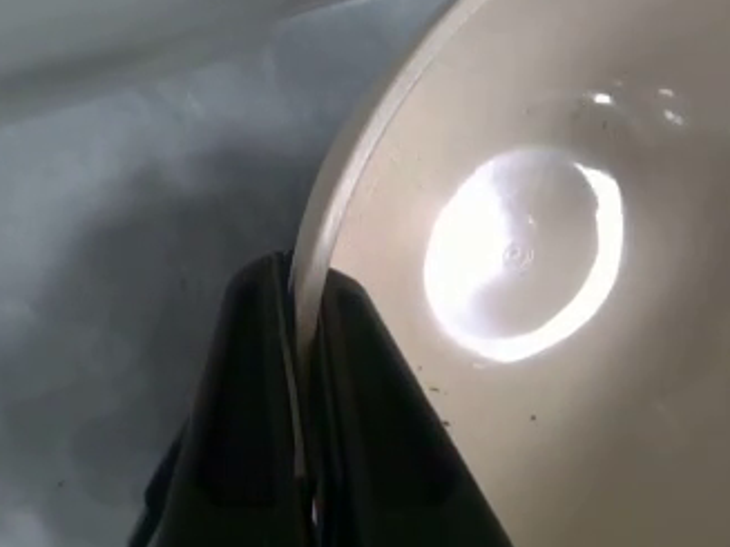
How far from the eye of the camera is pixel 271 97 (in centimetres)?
63.6

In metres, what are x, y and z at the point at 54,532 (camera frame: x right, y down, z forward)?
(-0.286, 0.240, 0.627)

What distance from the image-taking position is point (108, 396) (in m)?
0.627

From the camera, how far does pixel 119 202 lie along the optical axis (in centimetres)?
61.2

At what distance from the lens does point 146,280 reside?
62.5 centimetres

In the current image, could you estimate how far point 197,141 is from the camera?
2.047 ft

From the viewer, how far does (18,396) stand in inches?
23.92

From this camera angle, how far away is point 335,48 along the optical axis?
25.42 inches

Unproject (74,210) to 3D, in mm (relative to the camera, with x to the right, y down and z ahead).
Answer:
(-249, -55, 603)

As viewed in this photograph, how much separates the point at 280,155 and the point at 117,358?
23.1 centimetres

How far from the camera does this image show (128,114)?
23.88 inches

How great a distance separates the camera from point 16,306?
0.599 metres

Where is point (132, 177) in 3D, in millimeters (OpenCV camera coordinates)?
(-200, -83, 613)
